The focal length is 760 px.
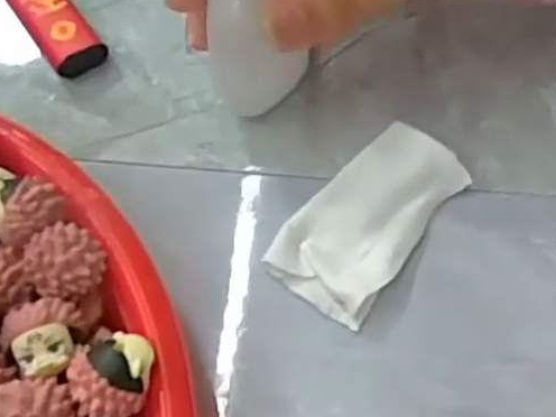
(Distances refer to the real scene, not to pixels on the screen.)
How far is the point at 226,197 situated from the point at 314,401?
0.232 feet

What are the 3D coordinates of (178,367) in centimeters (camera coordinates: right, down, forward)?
(-2.4, 4.0, 19.7)

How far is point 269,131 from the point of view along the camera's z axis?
25.5 centimetres

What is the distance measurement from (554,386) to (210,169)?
0.411 ft

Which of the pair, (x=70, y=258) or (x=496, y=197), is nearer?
(x=70, y=258)

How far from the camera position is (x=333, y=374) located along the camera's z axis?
218 mm

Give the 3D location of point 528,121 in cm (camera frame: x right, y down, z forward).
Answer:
(8.5, -2.9, 25.2)

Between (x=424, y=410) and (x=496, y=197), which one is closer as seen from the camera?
(x=424, y=410)

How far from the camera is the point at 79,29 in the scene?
26.5cm

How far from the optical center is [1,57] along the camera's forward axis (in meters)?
0.27

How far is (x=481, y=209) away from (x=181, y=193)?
0.313ft

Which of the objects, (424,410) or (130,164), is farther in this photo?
(130,164)

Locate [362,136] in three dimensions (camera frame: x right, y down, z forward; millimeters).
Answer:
(29, -24, 253)

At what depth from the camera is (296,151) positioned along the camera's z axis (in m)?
0.25

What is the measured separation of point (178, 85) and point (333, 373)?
11.2 cm

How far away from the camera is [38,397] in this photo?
183mm

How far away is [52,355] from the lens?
0.19m

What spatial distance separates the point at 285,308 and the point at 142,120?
0.271 ft

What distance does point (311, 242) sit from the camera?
234 millimetres

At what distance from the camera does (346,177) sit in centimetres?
24.1

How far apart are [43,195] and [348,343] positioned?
3.65 inches
